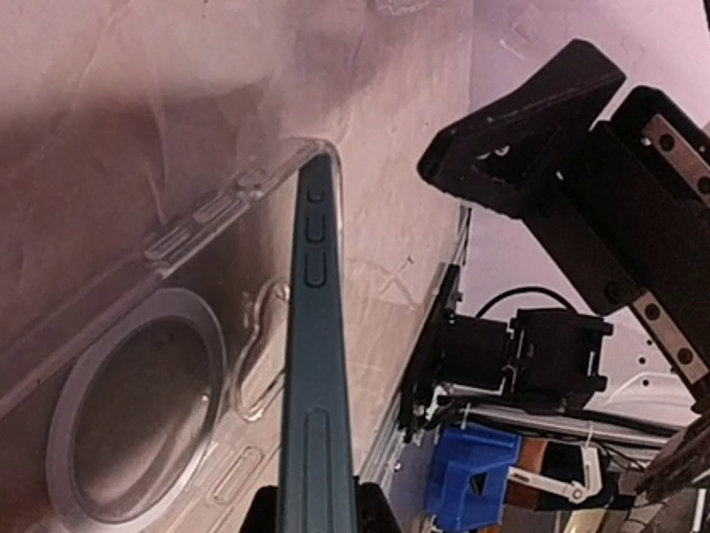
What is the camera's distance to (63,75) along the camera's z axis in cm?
8.4

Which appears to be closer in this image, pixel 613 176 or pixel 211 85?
pixel 211 85

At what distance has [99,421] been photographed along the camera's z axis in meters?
0.11

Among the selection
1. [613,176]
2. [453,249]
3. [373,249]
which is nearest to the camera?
[613,176]

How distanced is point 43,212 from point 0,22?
0.100ft

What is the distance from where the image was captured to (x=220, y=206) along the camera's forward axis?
0.14 meters

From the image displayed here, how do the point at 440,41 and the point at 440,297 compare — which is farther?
the point at 440,297

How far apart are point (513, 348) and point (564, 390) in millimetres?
57

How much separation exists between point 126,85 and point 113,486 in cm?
8.1

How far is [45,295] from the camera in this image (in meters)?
0.09

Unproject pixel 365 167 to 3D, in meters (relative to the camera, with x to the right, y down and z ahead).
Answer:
(0.005, -0.042, 0.255)

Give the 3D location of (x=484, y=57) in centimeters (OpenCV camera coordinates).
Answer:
(14.0, -21.9, 60.2)

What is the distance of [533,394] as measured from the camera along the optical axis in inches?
18.90

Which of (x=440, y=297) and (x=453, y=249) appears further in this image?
(x=453, y=249)

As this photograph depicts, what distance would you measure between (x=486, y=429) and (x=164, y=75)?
2.586ft

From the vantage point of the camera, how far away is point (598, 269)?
0.650 ft

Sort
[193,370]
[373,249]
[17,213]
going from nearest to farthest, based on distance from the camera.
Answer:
1. [17,213]
2. [193,370]
3. [373,249]

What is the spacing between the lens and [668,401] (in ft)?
2.38

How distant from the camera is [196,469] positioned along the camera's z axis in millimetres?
145

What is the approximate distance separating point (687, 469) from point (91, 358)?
121 millimetres

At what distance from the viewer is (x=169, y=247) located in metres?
0.12

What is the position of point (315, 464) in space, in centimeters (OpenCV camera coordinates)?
(-0.5, 2.7, 7.9)
